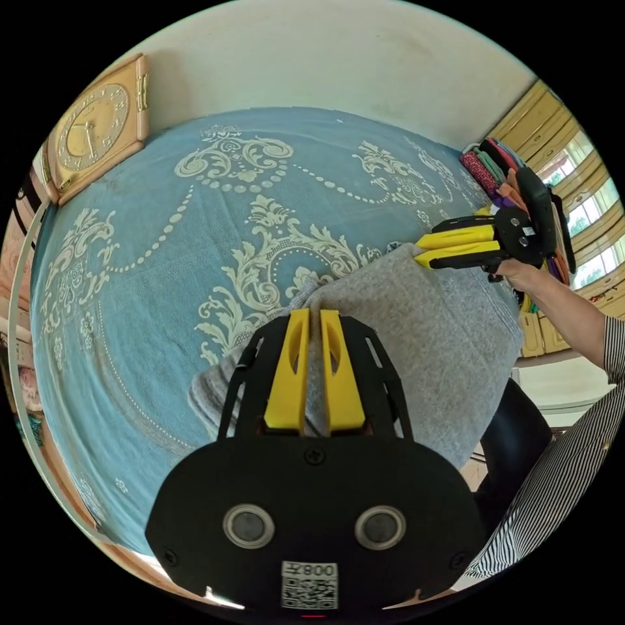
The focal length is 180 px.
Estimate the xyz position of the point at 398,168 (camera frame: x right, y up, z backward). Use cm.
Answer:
(17.8, 31.1, -28.4)

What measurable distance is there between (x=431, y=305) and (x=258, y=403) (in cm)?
21.6

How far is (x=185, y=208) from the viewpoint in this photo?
0.158 meters

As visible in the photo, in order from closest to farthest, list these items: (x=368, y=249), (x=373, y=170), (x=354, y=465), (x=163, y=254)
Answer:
(x=354, y=465), (x=163, y=254), (x=368, y=249), (x=373, y=170)

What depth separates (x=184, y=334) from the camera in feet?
0.432

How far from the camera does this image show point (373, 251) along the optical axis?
0.199 metres

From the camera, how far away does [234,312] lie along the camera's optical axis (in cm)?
14.7

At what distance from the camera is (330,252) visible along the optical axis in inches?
7.27

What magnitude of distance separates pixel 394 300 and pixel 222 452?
191 mm

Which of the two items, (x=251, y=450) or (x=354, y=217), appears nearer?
(x=251, y=450)

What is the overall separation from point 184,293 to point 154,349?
0.057m

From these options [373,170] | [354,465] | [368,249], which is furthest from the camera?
[373,170]

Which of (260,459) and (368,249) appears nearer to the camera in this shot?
(260,459)

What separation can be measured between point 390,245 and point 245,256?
170mm

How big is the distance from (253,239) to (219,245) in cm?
3.5

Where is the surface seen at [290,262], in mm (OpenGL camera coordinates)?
(-23, 51, -171)

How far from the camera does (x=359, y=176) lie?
237 millimetres

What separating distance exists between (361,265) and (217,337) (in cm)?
15.8

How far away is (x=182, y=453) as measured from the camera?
4.05 inches

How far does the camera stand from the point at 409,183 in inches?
10.85

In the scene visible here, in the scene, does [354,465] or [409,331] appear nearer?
[354,465]

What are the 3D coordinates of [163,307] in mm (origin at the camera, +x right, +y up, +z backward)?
(-137, 7, -132)

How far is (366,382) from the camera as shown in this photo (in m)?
0.075
